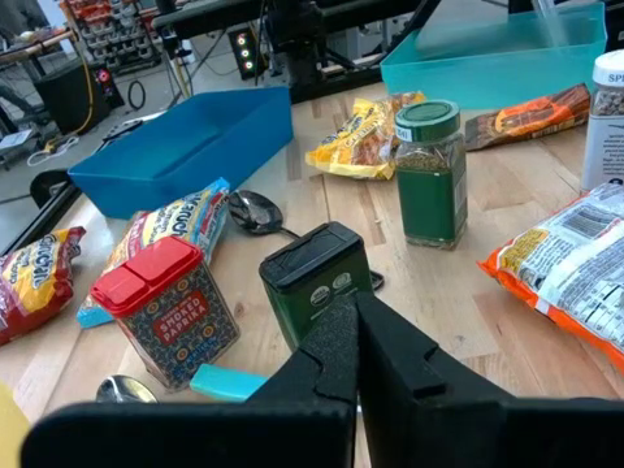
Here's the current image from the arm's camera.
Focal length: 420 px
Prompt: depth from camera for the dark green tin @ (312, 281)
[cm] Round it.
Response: 23

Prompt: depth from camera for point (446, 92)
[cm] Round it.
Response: 54

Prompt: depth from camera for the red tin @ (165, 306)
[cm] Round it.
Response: 26

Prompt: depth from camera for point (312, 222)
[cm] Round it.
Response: 41

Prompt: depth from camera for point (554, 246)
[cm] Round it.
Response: 25

